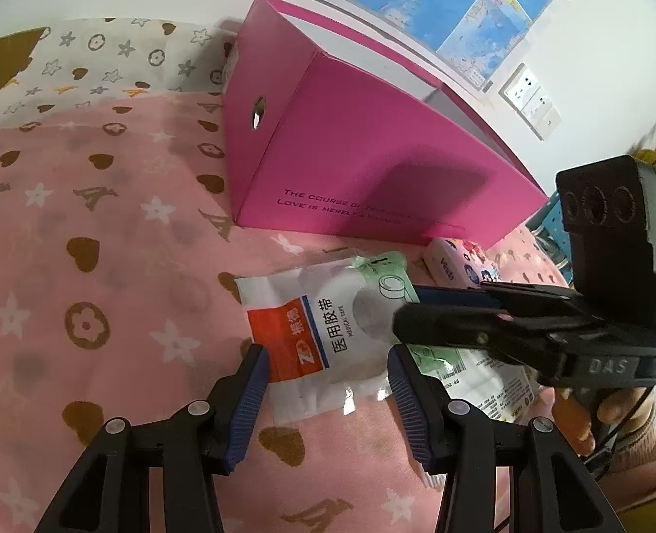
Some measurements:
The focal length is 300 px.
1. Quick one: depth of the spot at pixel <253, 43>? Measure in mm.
169 mm.
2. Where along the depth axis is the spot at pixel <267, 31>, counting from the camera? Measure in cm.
14.7 cm.
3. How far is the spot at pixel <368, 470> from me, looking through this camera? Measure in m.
0.107 m.
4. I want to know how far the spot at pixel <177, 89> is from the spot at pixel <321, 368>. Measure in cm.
29.6 cm.
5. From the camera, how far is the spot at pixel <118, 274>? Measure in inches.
4.2 in.
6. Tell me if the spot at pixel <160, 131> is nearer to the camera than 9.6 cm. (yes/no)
No.
